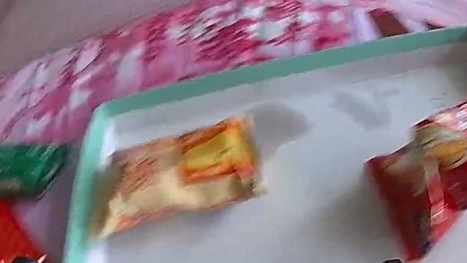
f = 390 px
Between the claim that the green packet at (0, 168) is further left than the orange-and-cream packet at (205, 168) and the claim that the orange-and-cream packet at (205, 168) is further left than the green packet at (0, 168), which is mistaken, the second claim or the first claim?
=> The second claim
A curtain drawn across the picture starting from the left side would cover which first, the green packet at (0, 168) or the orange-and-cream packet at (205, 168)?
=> The green packet
